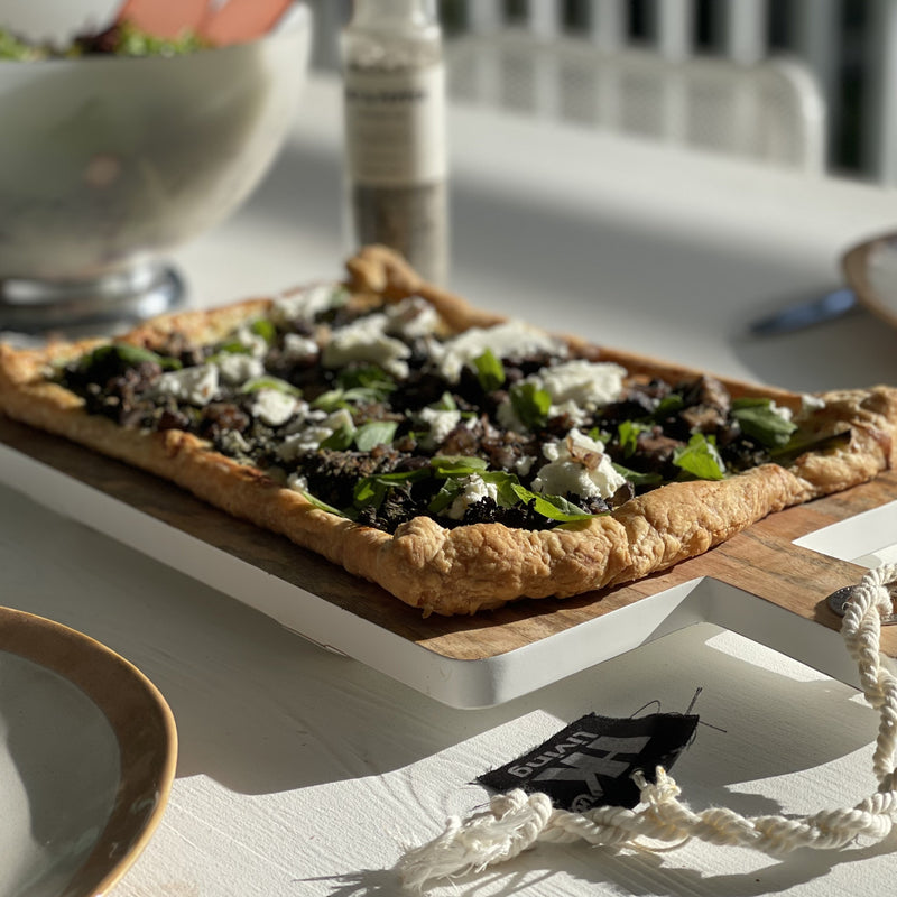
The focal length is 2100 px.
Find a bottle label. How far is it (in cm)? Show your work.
Location: (395, 126)
Endpoints: (395, 72), (396, 185)
Size in the image = √((396 - 395)² + (185 - 72)²) = 113 px
True size ≈ 5.8 cm
Depth = focal length × true size / size in the image = 2100 × 5.8 / 113 = 107.8 cm
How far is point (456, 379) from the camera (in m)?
0.911
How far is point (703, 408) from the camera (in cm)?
86.1
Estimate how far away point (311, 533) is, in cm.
78.3
